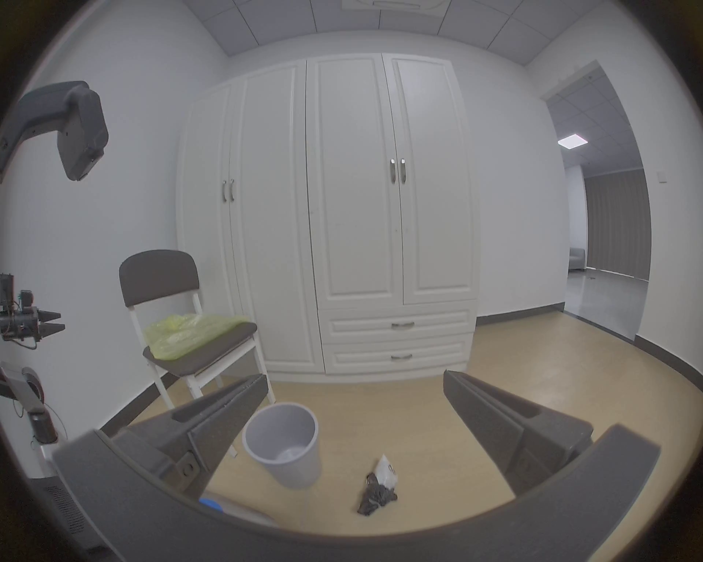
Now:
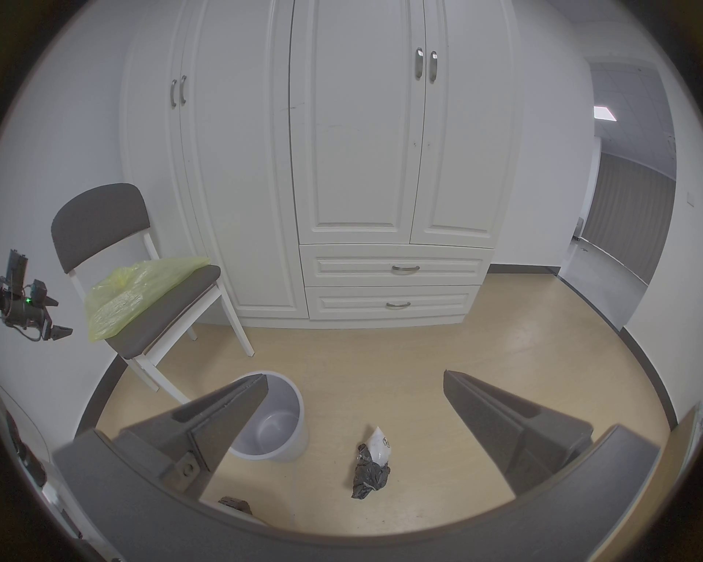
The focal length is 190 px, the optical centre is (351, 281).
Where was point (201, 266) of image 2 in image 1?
[243, 321]
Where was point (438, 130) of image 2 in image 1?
[412, 217]
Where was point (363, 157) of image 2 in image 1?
[361, 244]
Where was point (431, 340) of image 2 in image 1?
[436, 387]
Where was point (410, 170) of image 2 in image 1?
[396, 249]
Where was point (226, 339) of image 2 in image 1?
hidden
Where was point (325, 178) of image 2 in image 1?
[335, 260]
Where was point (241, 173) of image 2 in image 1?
[275, 257]
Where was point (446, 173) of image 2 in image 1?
[423, 247]
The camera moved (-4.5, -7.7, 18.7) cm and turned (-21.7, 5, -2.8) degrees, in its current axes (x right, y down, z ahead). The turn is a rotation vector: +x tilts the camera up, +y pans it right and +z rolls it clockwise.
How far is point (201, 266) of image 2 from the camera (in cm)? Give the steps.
Match in image 1: (243, 321)
Lens distortion: too large to triangulate
Depth by eye ≈ 51.1 cm
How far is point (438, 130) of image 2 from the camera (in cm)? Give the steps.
Match in image 1: (412, 217)
Lens distortion: too large to triangulate
Depth by eye ≈ 45.7 cm
